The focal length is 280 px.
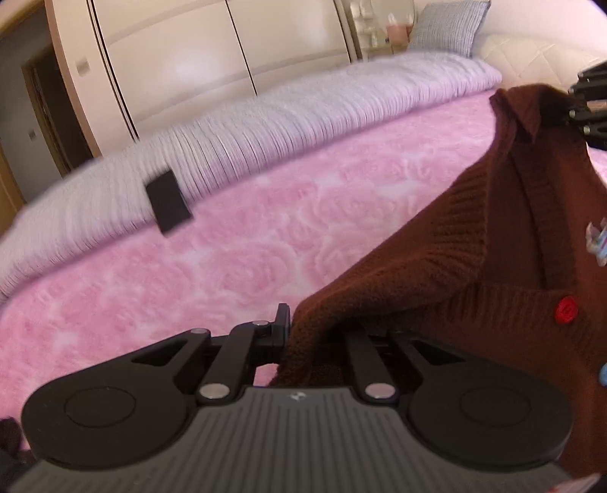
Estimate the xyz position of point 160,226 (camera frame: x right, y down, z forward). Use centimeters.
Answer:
(-28.9, -3.2, 54.6)

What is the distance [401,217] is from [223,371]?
1.228ft

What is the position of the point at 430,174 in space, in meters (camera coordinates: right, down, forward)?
(0.245, -0.124, 0.470)

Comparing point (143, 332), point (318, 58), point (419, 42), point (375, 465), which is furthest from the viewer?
point (318, 58)

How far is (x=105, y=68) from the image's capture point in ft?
4.215

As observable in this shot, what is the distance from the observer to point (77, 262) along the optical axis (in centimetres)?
54.0

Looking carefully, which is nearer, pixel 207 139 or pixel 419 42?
pixel 207 139

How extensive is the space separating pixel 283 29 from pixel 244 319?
7.148 feet

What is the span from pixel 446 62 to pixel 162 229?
1143 millimetres

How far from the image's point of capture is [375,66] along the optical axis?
883mm

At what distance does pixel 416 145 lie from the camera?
578mm

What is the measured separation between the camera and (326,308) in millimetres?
100

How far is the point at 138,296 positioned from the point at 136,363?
1.295 feet

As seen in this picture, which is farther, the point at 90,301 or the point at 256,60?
the point at 256,60

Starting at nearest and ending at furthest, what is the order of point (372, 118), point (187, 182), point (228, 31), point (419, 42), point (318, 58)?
point (187, 182) < point (372, 118) < point (419, 42) < point (228, 31) < point (318, 58)

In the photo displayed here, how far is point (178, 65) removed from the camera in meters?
1.522

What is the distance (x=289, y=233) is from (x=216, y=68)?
5.906ft

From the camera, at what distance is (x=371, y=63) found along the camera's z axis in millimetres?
927

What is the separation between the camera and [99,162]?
2.270 ft

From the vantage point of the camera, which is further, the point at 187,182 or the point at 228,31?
the point at 228,31

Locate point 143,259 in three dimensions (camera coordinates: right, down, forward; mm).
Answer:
(-290, 34, 477)

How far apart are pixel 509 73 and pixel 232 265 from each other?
132.3cm

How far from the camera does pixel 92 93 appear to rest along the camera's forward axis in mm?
1324
